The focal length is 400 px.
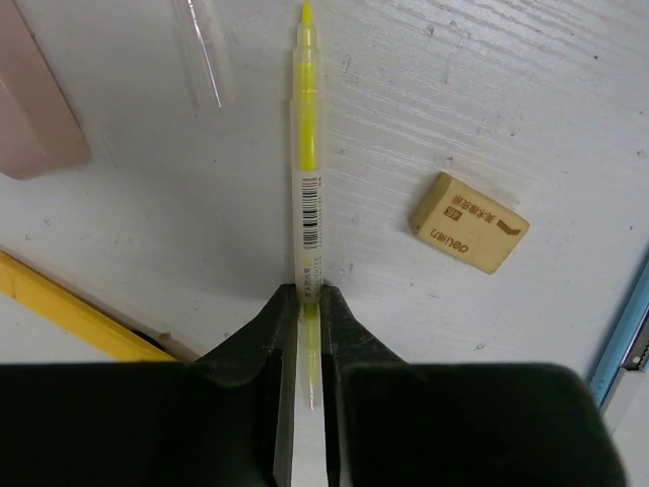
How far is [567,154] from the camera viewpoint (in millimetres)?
131

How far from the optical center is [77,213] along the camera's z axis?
13.4 cm

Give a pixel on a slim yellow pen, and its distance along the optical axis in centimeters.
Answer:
(306, 172), 12.5 centimeters

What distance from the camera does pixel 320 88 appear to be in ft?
0.392

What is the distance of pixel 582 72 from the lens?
120 mm

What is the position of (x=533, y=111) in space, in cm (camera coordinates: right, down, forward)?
(6.5, -4.4, 12.4)

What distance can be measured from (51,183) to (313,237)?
0.088 metres

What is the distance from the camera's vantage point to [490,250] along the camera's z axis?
133mm

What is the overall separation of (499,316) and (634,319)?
0.175 ft

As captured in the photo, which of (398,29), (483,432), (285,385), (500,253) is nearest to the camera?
(483,432)

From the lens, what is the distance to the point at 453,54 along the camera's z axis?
0.382ft

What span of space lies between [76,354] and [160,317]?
0.138ft

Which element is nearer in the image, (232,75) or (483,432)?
(483,432)

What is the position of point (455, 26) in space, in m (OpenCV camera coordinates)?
(0.037, -0.064, 0.113)

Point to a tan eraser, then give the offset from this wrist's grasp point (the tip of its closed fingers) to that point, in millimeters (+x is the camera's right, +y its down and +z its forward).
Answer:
(469, 222), offset (52, -25, -21)

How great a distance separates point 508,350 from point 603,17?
12.2 centimetres

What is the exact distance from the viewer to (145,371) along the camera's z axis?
0.112ft

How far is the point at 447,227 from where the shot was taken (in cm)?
12.9

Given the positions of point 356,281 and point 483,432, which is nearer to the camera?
point 483,432
